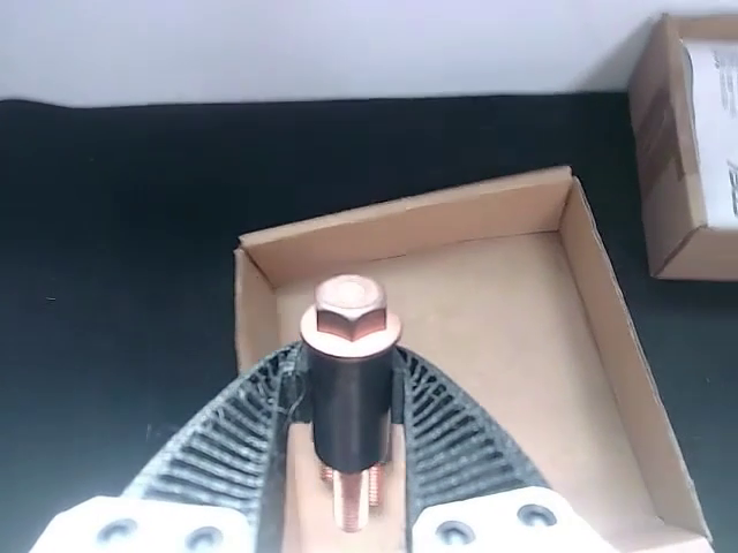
The depth of the open cardboard box at pixel (483,248) is 10 in.
Comparing how far point (46,214) and point (110,363) are from the camera, the nearer is point (110,363).
Measured from the camera, point (495,271) is 10 in away.
Point (714,36) appears at a camera distance of 10 in.
